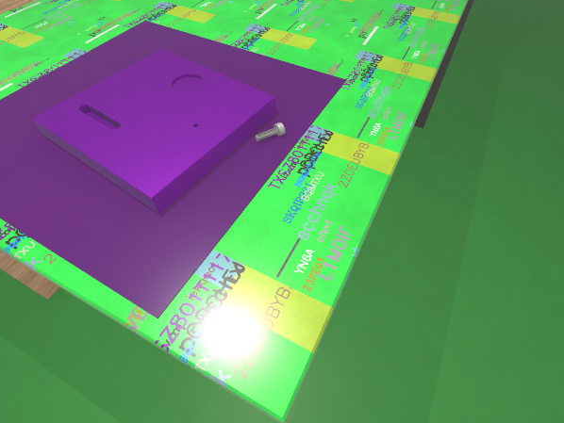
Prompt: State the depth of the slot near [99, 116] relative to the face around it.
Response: around 0.4 inches

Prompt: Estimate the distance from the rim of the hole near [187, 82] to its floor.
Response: around 0.2 inches

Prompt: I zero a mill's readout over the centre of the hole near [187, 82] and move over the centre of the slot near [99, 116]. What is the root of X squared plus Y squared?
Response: around 4.5 inches

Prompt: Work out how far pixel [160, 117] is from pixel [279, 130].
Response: around 5.6 inches

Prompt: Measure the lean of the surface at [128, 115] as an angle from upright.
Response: around 90°

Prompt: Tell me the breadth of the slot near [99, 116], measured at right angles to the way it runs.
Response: around 0.5 inches

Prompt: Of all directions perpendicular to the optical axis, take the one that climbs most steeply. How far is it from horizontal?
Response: around 36°

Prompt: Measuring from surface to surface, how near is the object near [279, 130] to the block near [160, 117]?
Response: around 0.5 inches

